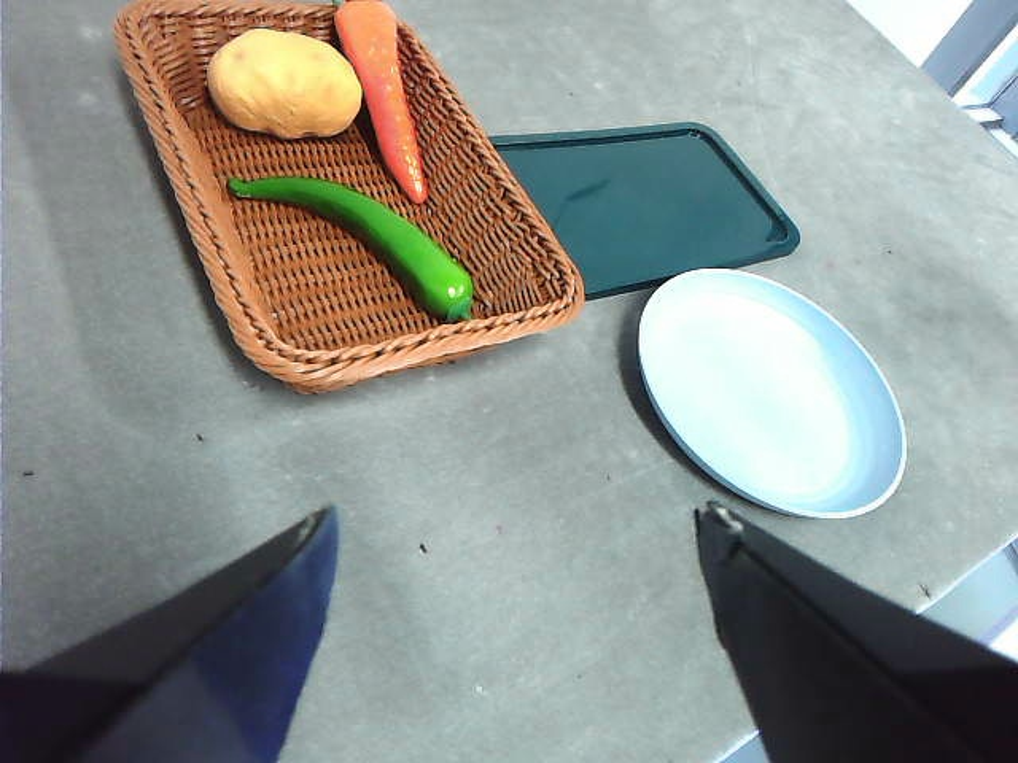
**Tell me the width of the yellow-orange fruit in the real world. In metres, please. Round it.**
0.06

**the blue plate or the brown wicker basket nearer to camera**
brown wicker basket

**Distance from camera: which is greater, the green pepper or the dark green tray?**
dark green tray

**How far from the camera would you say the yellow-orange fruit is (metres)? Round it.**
0.44

